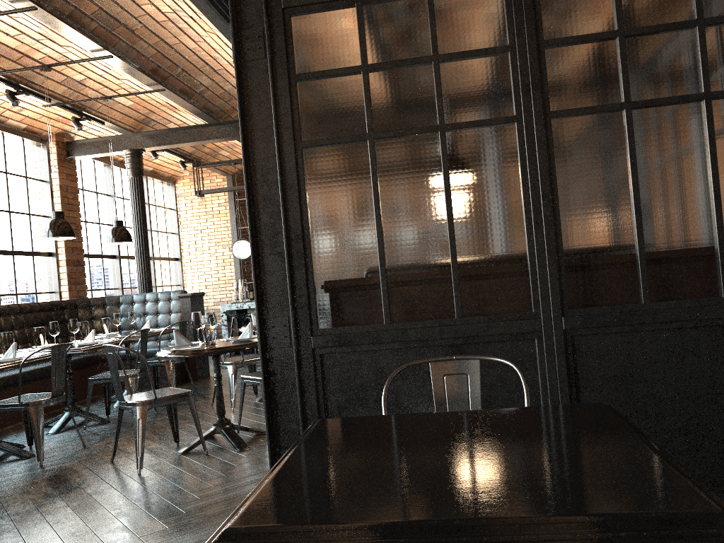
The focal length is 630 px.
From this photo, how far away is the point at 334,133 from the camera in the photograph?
2.78 m

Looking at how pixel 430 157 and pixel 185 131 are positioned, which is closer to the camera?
pixel 430 157

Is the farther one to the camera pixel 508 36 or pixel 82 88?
pixel 82 88

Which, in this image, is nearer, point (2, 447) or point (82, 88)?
point (2, 447)

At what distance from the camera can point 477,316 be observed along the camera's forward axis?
2688 millimetres

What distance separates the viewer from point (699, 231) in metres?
2.57

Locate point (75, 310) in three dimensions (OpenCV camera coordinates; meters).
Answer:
(-3.72, 0.51, 8.14)

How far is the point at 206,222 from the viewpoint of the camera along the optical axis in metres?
13.0

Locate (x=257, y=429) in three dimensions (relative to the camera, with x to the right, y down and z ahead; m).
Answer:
(-0.81, 1.23, 4.89)

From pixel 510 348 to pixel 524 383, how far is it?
27.8 inches

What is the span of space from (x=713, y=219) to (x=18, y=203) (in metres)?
8.31

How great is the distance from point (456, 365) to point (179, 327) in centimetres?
525

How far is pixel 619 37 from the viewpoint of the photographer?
2597 mm

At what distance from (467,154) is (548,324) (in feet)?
2.63

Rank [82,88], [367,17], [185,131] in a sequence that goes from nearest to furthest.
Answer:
[367,17], [82,88], [185,131]

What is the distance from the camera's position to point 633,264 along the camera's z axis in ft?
8.55

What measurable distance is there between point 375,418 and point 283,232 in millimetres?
1275

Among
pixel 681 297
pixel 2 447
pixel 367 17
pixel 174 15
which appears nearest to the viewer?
pixel 681 297

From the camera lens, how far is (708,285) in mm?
2565

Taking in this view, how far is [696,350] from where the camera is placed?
257 centimetres

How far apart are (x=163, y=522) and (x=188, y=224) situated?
10378 mm

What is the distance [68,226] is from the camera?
596 centimetres

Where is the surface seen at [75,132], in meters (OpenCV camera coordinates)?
(-4.19, -2.03, 9.17)
